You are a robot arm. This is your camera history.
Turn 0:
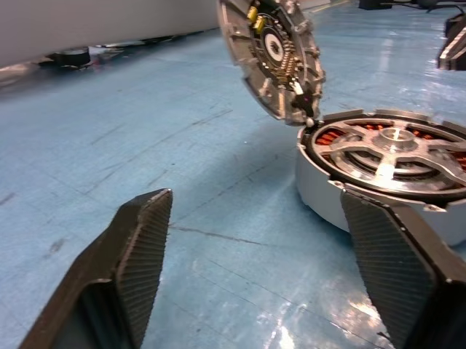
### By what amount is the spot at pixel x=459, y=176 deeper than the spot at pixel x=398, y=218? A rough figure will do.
5cm

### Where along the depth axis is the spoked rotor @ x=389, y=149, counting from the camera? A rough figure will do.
14cm

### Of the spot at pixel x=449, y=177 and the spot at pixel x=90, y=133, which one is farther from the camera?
The spot at pixel x=90, y=133

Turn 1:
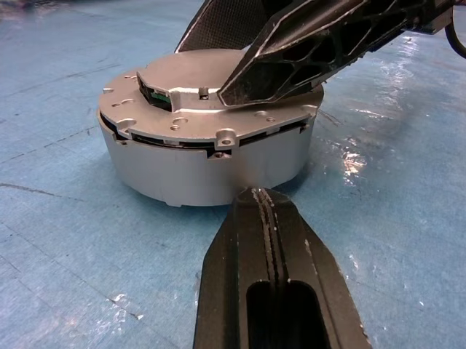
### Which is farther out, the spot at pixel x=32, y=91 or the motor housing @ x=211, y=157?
The spot at pixel x=32, y=91

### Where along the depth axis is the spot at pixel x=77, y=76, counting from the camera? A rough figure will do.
23cm

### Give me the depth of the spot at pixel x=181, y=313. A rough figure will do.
9cm

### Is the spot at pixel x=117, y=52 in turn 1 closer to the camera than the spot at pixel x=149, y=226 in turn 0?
No

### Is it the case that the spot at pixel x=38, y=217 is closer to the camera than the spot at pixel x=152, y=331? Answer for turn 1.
No

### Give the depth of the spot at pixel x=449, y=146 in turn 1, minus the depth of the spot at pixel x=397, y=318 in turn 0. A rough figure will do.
9cm

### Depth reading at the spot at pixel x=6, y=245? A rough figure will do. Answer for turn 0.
15cm

